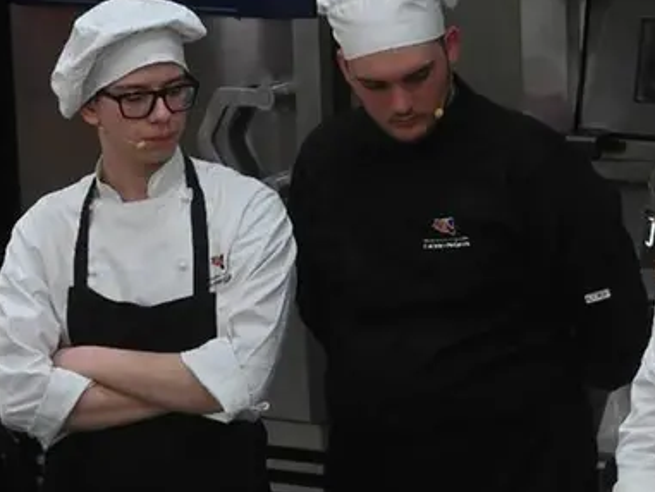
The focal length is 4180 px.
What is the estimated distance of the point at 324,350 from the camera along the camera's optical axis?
7065mm

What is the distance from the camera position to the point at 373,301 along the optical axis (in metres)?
6.18

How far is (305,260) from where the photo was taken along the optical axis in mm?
6332

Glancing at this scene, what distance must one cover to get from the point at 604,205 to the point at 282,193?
151 cm

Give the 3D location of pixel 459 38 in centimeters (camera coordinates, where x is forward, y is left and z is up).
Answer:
(683, -22, 34)

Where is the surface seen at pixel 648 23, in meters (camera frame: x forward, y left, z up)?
(6.97, -0.54, 0.37)

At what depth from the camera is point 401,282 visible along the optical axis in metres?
6.15

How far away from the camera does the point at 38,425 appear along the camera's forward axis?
571cm

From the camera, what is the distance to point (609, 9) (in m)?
7.03

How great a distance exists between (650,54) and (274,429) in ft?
4.35

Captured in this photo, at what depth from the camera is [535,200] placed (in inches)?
240

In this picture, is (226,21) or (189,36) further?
(226,21)

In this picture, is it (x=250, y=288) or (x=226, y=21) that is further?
(x=226, y=21)

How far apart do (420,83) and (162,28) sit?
46 centimetres

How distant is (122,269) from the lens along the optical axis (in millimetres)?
5786

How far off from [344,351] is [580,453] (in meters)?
0.40

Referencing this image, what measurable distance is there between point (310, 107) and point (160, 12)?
189 cm

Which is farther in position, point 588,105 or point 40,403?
point 588,105

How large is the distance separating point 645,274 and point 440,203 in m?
0.98

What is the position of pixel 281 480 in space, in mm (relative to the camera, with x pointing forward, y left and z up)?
(8045, 89, -452)

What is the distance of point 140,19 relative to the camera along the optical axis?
5.61 m
